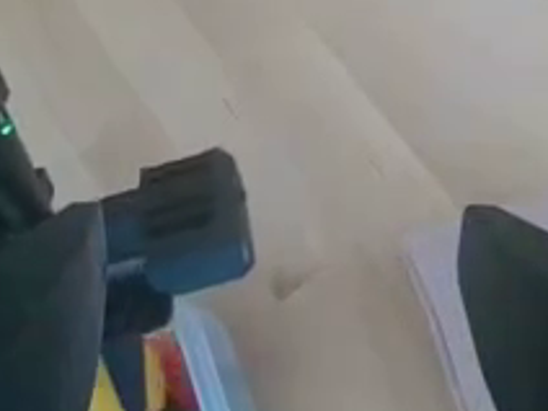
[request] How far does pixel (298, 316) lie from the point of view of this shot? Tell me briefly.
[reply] Pixel (298, 316) has a depth from the camera of 40.5 centimeters.
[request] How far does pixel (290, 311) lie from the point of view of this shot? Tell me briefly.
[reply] Pixel (290, 311) has a depth from the camera of 40.7 centimeters.
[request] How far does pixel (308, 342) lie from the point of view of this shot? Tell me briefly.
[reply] Pixel (308, 342) has a depth from the camera of 40.2 centimeters.
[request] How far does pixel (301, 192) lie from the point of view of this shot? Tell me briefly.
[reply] Pixel (301, 192) has a depth from the camera of 41.2 centimeters.
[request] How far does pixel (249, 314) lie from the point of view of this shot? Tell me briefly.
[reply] Pixel (249, 314) has a depth from the camera of 41.3 centimeters.
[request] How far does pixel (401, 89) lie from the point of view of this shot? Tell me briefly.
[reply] Pixel (401, 89) has a depth from the camera of 40.2 centimeters.
